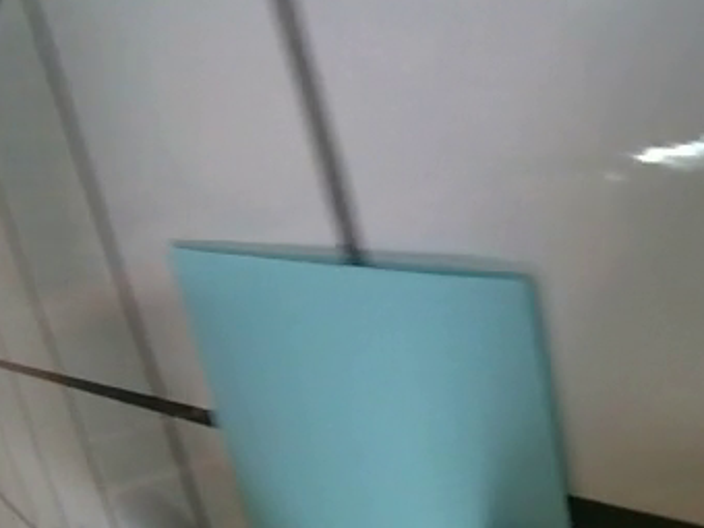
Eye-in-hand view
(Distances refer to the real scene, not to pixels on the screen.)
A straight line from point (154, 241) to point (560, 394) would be 104mm long.
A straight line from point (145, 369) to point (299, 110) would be 107mm long.
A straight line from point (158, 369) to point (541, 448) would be 120mm long.
